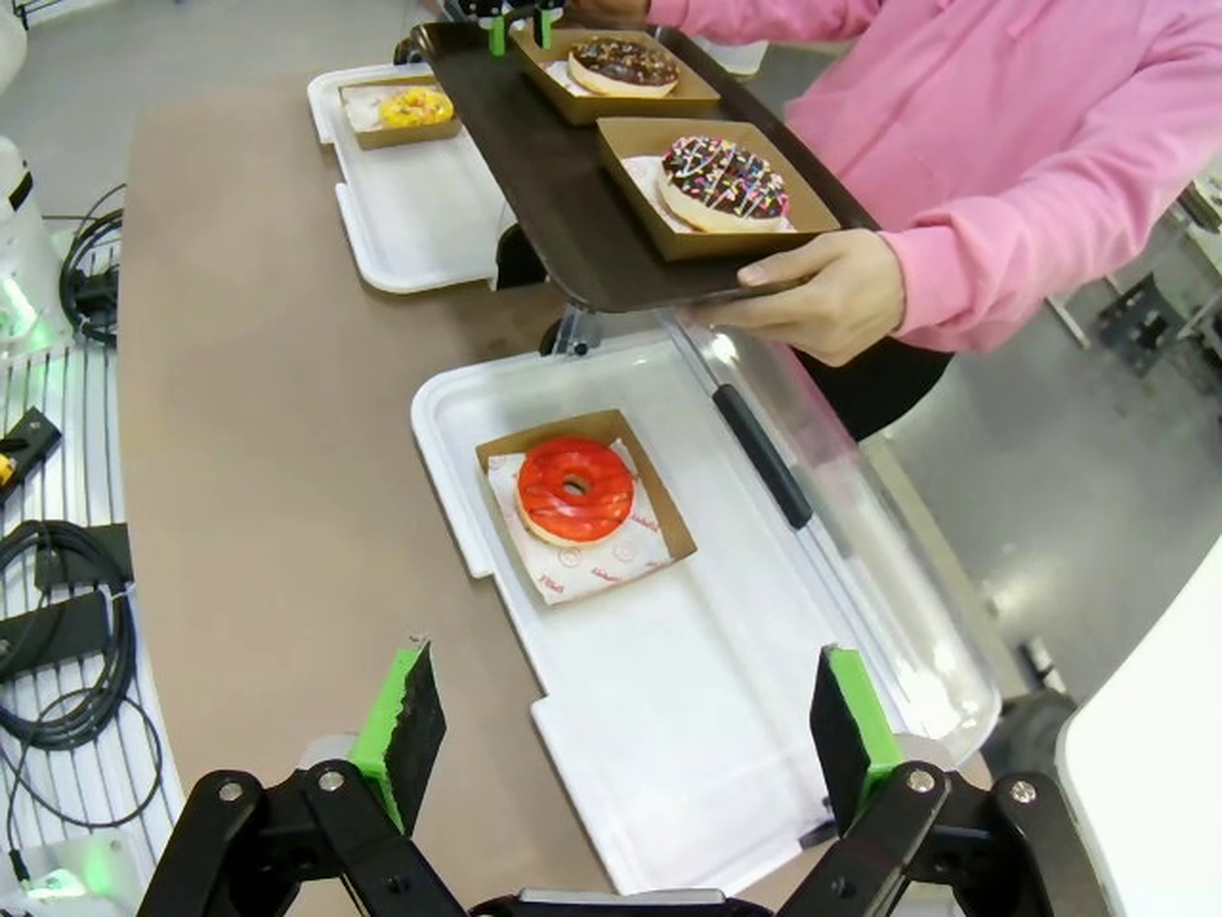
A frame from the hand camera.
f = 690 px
1. Held at the same distance in front of a wrist camera, which would block more of the view, the red-glazed donut or the white plastic tray near (676, 677)?
Options: the red-glazed donut | the white plastic tray
the white plastic tray
2. A case fits the white plastic tray near (676, 677) snugly. Would there be room to spare if the red-glazed donut were put in it instead?
Options: yes | no
yes
